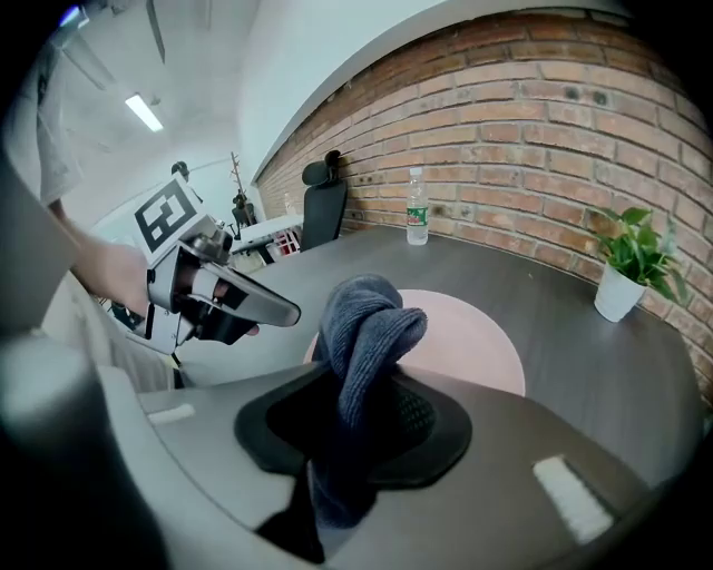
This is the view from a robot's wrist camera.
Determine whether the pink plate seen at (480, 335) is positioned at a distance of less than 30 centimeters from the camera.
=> Yes.
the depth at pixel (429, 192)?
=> 51.1 centimeters.
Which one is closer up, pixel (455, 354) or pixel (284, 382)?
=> Pixel (284, 382).
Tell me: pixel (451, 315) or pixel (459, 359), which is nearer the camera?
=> Pixel (459, 359).
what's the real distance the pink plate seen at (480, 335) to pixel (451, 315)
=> 5.0 centimeters.
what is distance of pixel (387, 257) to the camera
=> 46.3 centimeters.
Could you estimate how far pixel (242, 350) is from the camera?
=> 24.6 centimeters.
